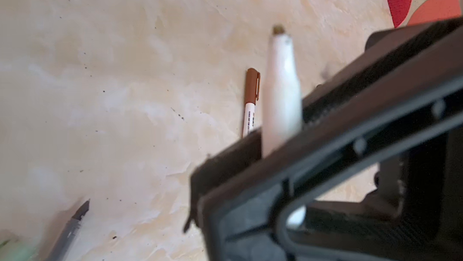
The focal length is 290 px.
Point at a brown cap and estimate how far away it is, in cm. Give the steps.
Position in the image: (252, 75)
Opposite edges: (251, 103), (253, 68)
Apparent span = sqrt((253 - 251)^2 + (103 - 68)^2) = 35 px
True span: about 3.8 cm
Distance = focal length * true span / apparent span = 290 * 3.8 / 35 = 31.5 cm
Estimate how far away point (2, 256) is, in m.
0.157
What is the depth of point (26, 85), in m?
0.188
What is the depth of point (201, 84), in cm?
28.1
